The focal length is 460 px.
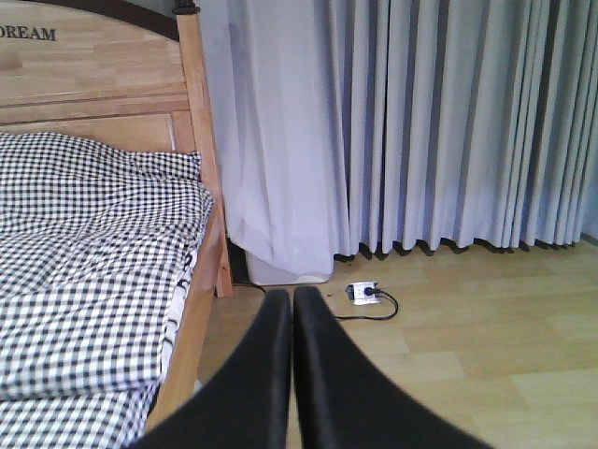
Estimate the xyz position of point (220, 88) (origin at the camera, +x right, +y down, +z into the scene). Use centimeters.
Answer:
(-25.0, -41.2, 165.7)

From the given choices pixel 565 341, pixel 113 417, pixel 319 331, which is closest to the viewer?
pixel 319 331

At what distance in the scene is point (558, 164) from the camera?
187.9 centimetres

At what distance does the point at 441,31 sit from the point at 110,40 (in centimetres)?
114.4

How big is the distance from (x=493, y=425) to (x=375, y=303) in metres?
0.59

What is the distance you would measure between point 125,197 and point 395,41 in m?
1.07

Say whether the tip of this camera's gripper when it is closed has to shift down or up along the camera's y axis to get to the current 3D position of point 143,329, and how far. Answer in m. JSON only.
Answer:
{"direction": "down", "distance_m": 0.184}

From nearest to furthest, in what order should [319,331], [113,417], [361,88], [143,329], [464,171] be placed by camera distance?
[319,331]
[113,417]
[143,329]
[361,88]
[464,171]

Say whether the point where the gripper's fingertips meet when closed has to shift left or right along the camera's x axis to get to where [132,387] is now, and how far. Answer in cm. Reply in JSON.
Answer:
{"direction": "left", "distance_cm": 25.2}

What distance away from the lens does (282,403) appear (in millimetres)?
72

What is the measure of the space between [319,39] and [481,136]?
741 mm

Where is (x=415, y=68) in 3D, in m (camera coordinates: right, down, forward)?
(0.462, -0.501, 1.730)

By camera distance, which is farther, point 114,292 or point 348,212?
point 348,212

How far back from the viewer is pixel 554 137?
1861 mm

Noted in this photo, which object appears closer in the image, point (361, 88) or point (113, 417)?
point (113, 417)

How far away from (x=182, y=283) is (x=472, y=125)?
1.33 meters

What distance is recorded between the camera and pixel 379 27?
5.462 feet

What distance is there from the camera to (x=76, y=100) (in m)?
1.52

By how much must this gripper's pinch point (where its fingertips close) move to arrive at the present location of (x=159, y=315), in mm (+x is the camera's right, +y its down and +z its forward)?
(-234, 169, 715)

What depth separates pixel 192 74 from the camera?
149.7 cm

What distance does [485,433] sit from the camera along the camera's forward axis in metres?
1.20

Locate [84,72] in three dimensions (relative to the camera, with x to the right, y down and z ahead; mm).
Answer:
(-654, -419, 1491)

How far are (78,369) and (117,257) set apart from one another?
279 millimetres

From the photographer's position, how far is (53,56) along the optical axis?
4.823 feet

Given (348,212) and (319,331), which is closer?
(319,331)

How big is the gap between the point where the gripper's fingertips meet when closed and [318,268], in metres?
1.71

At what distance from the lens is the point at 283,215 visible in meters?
1.73
